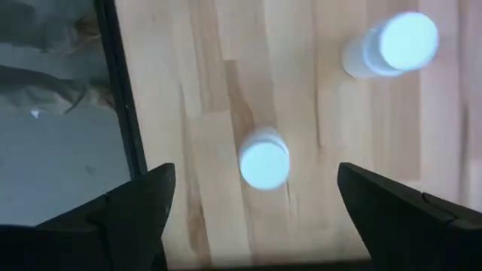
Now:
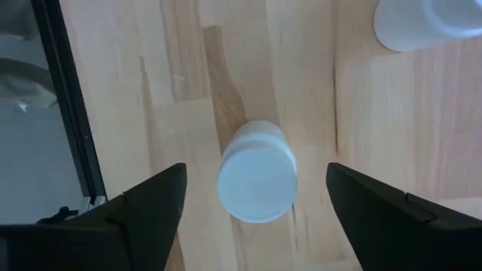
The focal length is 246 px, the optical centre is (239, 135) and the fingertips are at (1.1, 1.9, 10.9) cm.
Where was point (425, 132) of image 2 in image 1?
[379, 134]
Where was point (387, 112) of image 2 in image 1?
[353, 120]
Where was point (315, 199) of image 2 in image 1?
[304, 183]
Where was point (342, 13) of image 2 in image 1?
[321, 53]
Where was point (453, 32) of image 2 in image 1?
[381, 72]
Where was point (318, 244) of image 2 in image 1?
[307, 216]
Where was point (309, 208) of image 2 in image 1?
[300, 190]
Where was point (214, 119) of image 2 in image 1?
[231, 125]
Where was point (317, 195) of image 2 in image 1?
[306, 180]
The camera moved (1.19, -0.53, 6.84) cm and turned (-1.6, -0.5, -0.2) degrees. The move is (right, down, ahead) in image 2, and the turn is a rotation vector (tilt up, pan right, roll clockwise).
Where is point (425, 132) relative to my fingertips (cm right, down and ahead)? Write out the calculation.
In image 1: (379, 134)
Lens distortion: small
Without the rotation = (379, 134) rotated by (1.6, 0.5, 0.2) degrees = (382, 128)
Parallax in x = 382 − 425 = -43 px
Pixels from centre = 382 − 239 = 143 px
Depth = (focal length × move right − pixels from centre × move ahead) / parallax = (246 × 1.19 − 143 × 6.84) / (-43) = (292.74 − 978.12) / (-43) = -685.38 / (-43) = 15.9 cm
Right of the camera ≈ 12.2 cm
Down from the camera ≈ -0.2 cm
Offset = (right, down, depth) − fingertips = (12.2, -0.2, 15.9) − (1.1, 1.9, 10.9) = (11.1, -2.1, 5.0) cm
Between the fingers? no
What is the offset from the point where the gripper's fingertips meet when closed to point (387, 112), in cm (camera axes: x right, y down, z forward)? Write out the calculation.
In image 1: (353, 120)
Lens distortion: small
Without the rotation = (353, 120) rotated by (1.6, 0.5, 0.2) degrees = (356, 113)
Parallax in x = 356 − 387 = -31 px
Pixels from centre = 356 − 239 = 117 px
Depth = (focal length × move right − pixels from centre × move ahead) / parallax = (246 × 1.19 − 117 × 6.84) / (-31) = (292.74 − 800.28) / (-31) = -507.54 / (-31) = 16.4 cm
Right of the camera = (x − centre x) × depth / focal length = (387 − 239) × 16.4 / 246 = 9.9 cm
Down from the camera = (y − centre y) × depth / focal length = (112 − 135) × 16.4 / 246 = -1.5 cm
Offset = (right, down, depth) − fingertips = (9.9, -1.5, 16.4) − (1.1, 1.9, 10.9) = (8.8, -3.4, 5.5) cm
Between the fingers? no
